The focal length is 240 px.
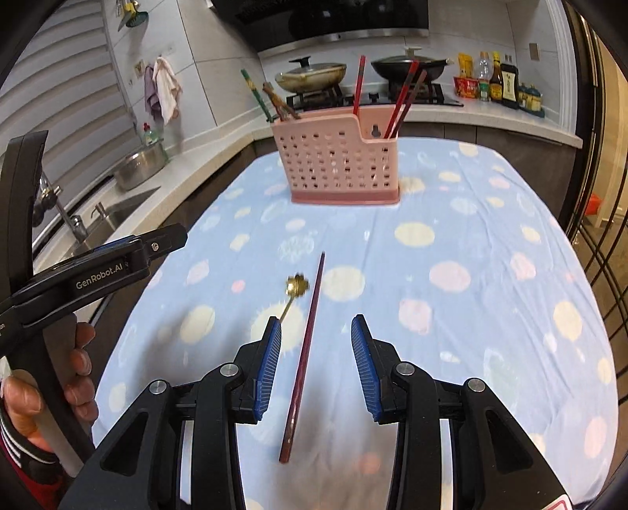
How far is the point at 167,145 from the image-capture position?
0.872 m

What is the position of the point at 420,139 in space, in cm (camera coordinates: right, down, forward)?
(24.9, -29.5, 48.9)

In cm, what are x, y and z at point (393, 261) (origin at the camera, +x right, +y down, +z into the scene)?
(9.0, -0.2, 27.4)

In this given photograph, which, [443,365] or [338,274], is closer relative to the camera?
[443,365]

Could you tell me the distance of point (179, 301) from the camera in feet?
0.988

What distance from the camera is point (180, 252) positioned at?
390 mm

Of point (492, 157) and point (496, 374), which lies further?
point (492, 157)

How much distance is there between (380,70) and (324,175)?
31.07 inches

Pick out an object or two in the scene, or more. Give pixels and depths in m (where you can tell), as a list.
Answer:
- pink utensil holder (337, 164): 0.334 m
- bottles (498, 81)
- tablecloth (470, 255): 0.253 m

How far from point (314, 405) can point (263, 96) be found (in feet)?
4.621

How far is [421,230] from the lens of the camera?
0.990 ft

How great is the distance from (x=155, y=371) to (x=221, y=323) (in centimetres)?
11.0

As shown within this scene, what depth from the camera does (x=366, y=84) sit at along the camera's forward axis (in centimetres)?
100.0

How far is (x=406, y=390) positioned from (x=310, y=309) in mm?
186

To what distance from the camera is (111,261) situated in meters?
0.091

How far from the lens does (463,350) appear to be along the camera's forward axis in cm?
18.1

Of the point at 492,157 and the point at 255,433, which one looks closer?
the point at 255,433

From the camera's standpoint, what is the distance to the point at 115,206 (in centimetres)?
65.3
